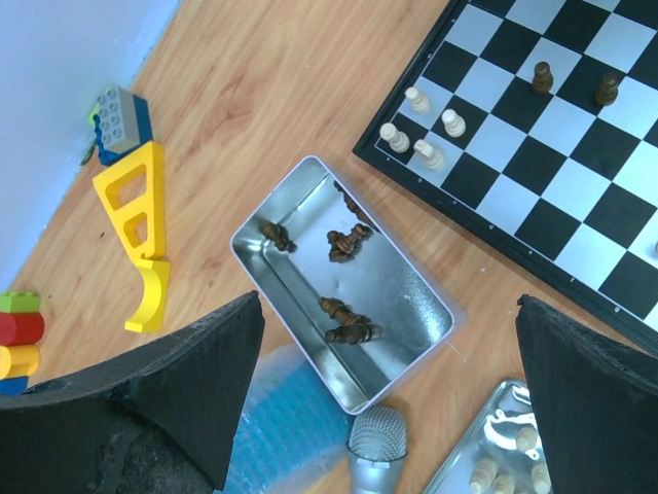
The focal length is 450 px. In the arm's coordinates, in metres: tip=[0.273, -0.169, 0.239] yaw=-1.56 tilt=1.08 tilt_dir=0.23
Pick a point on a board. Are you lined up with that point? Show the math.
Board: at (572, 179)
Going straight down, the gripper lands at: (496, 310)
Offset right in the picture: about 0.062 m
Offset up in the picture: about 0.095 m
Picture right, in the arm's axes = (cos(yaw), sin(yaw)) = (cos(-1.56), sin(-1.56)) = (0.011, -1.000)
Picture up, in the arm's axes = (-sin(yaw), cos(yaw)) = (1.000, 0.011)
Move = offset right * picture right + offset up * picture up = 0.062 * (0.011, -1.000) + 0.095 * (1.000, 0.011) = (0.096, -0.061) m
New position = tip + move = (0.273, -0.169) + (0.096, -0.061) = (0.369, -0.230) m
Length of the move = sqrt(0.096^2 + (-0.061)^2) = 0.114 m
Lined up (within 0.02 m)? 0.114 >= 0.02, so no
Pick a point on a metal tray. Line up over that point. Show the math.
Metal tray: at (387, 288)
Going straight down, the gripper lands at: (496, 310)
Offset right in the picture: about -0.093 m
Offset up in the picture: about 0.019 m
Picture right, in the arm's axes = (cos(yaw), sin(yaw)) = (cos(-1.56), sin(-1.56)) = (0.011, -1.000)
Picture up, in the arm's axes = (-sin(yaw), cos(yaw)) = (1.000, 0.011)
Move = offset right * picture right + offset up * picture up = -0.093 * (0.011, -1.000) + 0.019 * (1.000, 0.011) = (0.018, 0.093) m
New position = tip + move = (0.273, -0.169) + (0.018, 0.093) = (0.291, -0.076) m
Length of the move = sqrt(0.018^2 + 0.093^2) = 0.095 m
Already lined up (within 0.02 m)? 0.095 >= 0.02, so no
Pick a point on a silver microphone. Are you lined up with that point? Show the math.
Silver microphone: at (377, 437)
Going straight down, the gripper lands at: (496, 310)
Offset right in the picture: about -0.086 m
Offset up in the picture: about -0.098 m
Picture right, in the arm's axes = (cos(yaw), sin(yaw)) = (cos(-1.56), sin(-1.56)) = (0.011, -1.000)
Picture up, in the arm's axes = (-sin(yaw), cos(yaw)) = (1.000, 0.011)
Move = offset right * picture right + offset up * picture up = -0.086 * (0.011, -1.000) + (-0.098) * (1.000, 0.011) = (-0.099, 0.085) m
New position = tip + move = (0.273, -0.169) + (-0.099, 0.085) = (0.174, -0.084) m
Length of the move = sqrt((-0.099)^2 + 0.085^2) = 0.130 m
Lined up (within 0.02 m)? 0.130 >= 0.02, so no
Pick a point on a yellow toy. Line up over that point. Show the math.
Yellow toy: at (144, 323)
Going straight down, the gripper lands at: (496, 310)
Offset right in the picture: about -0.355 m
Offset up in the picture: about -0.015 m
Picture right, in the arm's axes = (cos(yaw), sin(yaw)) = (cos(-1.56), sin(-1.56)) = (0.011, -1.000)
Picture up, in the arm's axes = (-sin(yaw), cos(yaw)) = (1.000, 0.011)
Move = offset right * picture right + offset up * picture up = -0.355 * (0.011, -1.000) + (-0.015) * (1.000, 0.011) = (-0.019, 0.355) m
New position = tip + move = (0.273, -0.169) + (-0.019, 0.355) = (0.254, 0.186) m
Length of the move = sqrt((-0.019)^2 + 0.355^2) = 0.356 m
Already lined up (within 0.02 m)? 0.356 >= 0.02, so no
